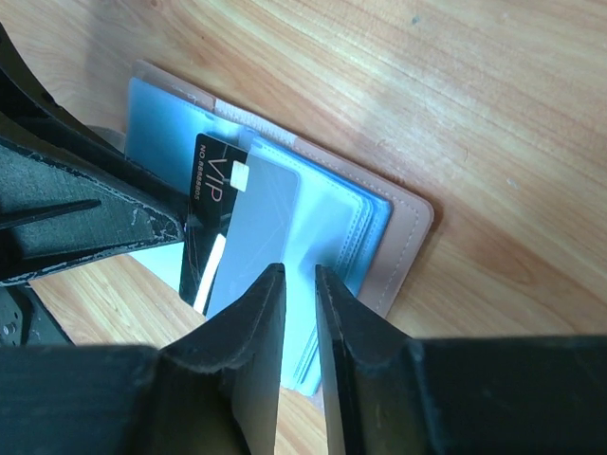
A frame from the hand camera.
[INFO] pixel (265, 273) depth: 131 millimeters
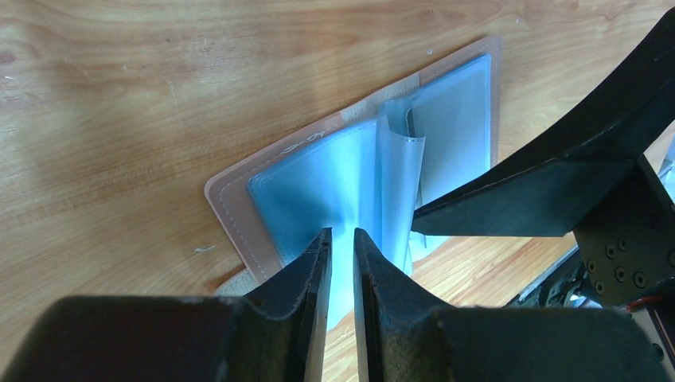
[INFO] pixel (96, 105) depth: 91 millimeters
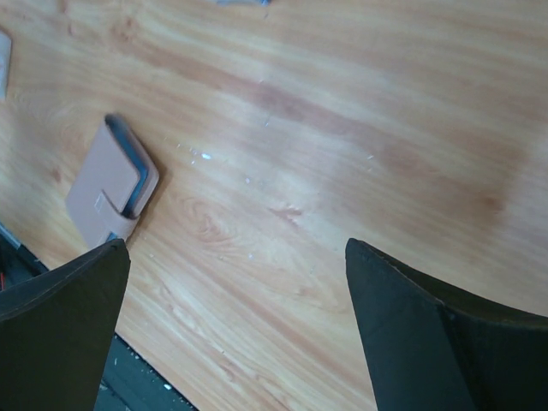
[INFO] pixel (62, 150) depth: 344 millimeters
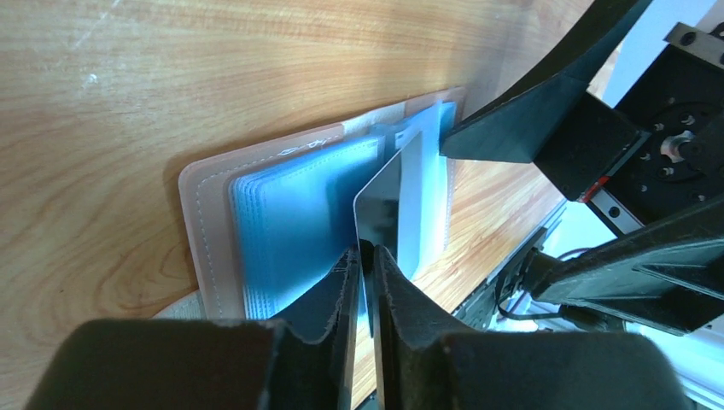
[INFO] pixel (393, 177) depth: 158 millimeters
